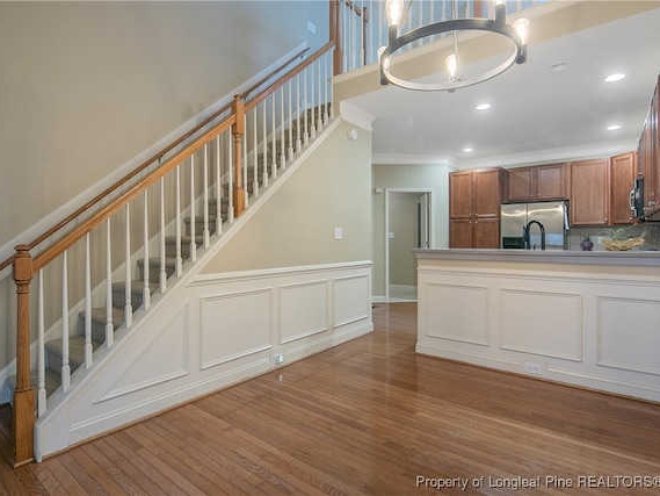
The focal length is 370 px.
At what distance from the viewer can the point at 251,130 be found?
4.40 metres

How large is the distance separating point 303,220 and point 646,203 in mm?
3113

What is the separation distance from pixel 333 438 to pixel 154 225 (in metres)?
2.50

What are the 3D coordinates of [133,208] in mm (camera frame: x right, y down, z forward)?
(-1767, -355, 3300)

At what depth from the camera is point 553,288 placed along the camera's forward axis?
296 cm

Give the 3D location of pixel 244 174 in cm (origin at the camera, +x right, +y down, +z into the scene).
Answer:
(-81, -69, 345)

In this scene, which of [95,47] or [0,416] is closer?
[0,416]

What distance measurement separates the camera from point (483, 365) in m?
3.31

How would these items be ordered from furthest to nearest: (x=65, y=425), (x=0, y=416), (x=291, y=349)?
1. (x=291, y=349)
2. (x=0, y=416)
3. (x=65, y=425)

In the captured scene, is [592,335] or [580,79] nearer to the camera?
[592,335]

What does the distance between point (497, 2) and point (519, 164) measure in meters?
5.22

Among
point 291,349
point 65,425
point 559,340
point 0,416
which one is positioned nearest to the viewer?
point 65,425

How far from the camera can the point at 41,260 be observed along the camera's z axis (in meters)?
1.99

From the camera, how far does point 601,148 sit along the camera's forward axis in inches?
224

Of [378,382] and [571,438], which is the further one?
[378,382]

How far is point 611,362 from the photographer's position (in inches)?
108

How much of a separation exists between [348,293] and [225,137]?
219 cm

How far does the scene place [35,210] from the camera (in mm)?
2799

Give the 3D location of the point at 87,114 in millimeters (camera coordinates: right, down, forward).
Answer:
(-2028, -1116, 3063)

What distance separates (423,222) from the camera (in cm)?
683

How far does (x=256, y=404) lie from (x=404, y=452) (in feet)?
3.65

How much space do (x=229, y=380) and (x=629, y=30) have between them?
12.9 ft

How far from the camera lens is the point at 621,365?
8.89ft
